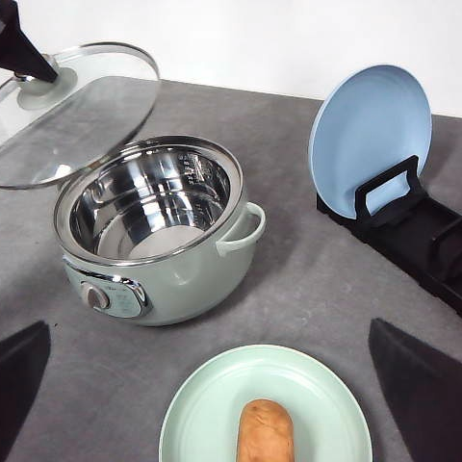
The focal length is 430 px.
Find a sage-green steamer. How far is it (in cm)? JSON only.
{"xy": [174, 281], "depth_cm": 47.6}
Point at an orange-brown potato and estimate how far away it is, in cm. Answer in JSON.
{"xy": [268, 431], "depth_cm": 39.9}
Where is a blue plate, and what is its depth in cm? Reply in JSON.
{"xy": [370, 119], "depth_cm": 58.2}
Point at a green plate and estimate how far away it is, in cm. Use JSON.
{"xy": [199, 415], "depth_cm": 45.9}
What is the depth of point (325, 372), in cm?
45.4
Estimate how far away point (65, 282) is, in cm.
63.8
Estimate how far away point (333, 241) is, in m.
0.604
